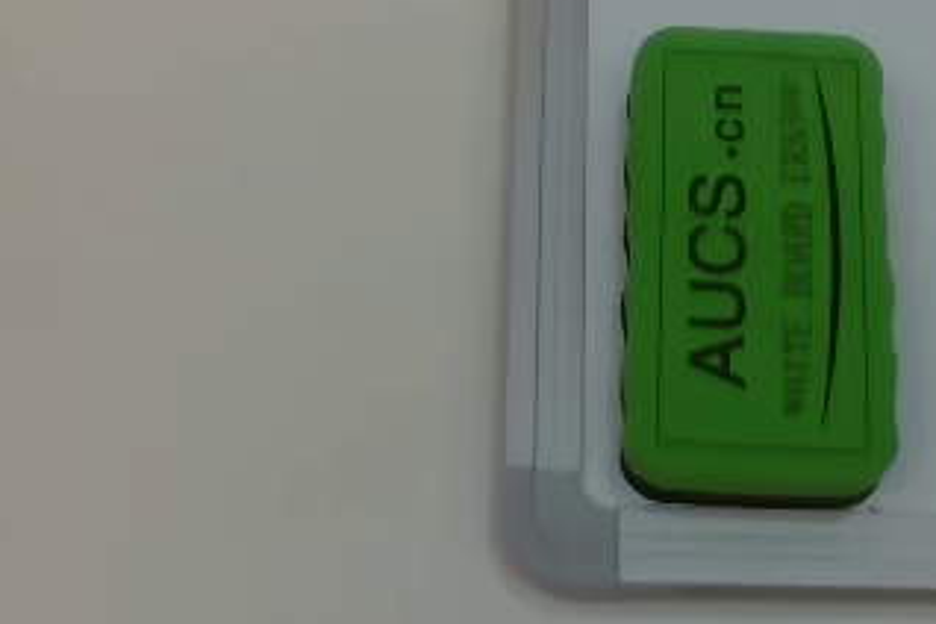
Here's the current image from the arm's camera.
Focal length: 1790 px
Question: Judging by the image, how wide do you think the eraser is (cm)? A rough figure will do.
Answer: About 6 cm.

Question: what is distance of the eraser to the camera
(Unit: cm) A rough figure will do.
Answer: 39 cm from the camera.

